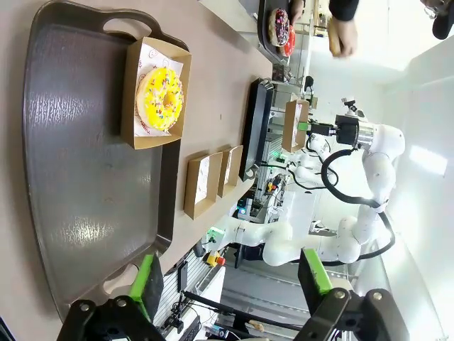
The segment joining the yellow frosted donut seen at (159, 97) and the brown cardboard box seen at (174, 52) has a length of 9 centimeters.
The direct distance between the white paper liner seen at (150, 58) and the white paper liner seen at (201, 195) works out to 39 centimeters.
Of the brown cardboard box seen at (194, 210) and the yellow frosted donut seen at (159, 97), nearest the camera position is the yellow frosted donut.
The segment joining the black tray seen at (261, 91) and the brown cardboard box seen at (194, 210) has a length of 59 centimeters.
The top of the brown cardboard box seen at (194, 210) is 3 centimeters above the table.
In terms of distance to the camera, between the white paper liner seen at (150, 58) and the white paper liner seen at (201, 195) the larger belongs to the white paper liner seen at (201, 195).
